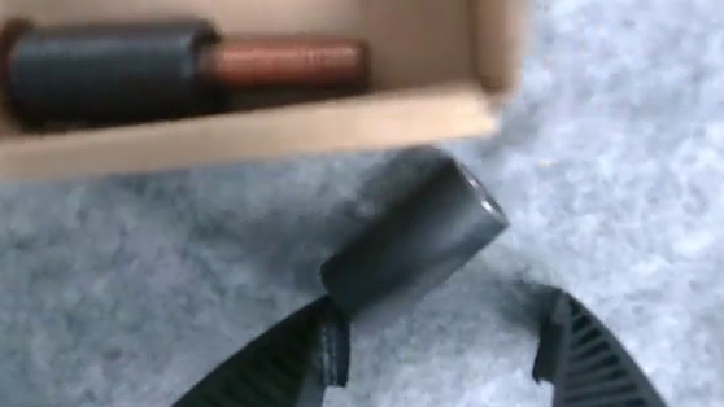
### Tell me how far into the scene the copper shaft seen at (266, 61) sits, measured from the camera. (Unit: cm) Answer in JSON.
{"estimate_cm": 10.5}

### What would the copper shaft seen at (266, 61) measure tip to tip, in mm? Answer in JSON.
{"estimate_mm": 30}

